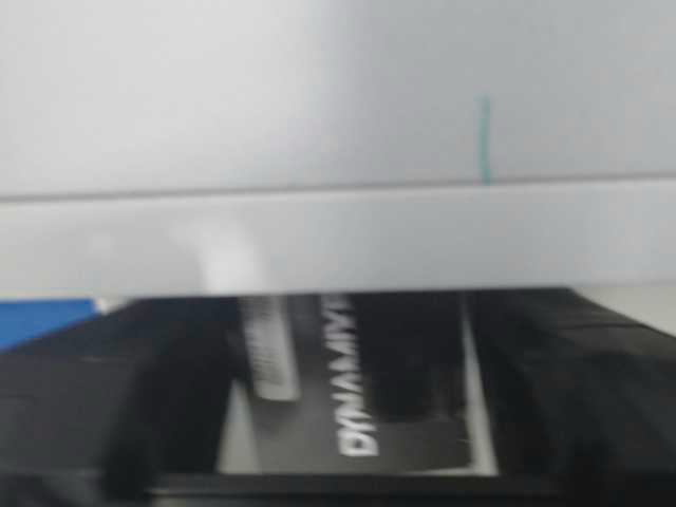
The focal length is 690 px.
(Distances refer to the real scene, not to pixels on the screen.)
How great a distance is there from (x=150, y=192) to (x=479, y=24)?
1.91 inches

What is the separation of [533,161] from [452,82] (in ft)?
0.05

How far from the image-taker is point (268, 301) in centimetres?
13.2

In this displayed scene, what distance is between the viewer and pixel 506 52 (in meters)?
0.08

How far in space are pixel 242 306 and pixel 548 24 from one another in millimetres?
76

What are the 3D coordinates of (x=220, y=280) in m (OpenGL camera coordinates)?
(-0.016, -0.002, -0.100)

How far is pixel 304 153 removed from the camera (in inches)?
3.60

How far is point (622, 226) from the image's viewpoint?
93 mm

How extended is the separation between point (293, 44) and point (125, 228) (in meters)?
0.04

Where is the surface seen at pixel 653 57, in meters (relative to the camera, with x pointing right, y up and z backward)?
(0.039, 0.025, -0.083)

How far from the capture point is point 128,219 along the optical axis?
9.7 centimetres

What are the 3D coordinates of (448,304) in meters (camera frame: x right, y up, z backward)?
(0.022, -0.008, -0.131)

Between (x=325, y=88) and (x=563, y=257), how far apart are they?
4.0 cm

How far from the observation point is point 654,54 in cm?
8.3

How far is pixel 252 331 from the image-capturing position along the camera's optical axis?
0.440ft

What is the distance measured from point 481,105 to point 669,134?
0.95 inches

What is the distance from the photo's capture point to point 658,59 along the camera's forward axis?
83 millimetres

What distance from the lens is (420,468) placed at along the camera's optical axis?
144 millimetres
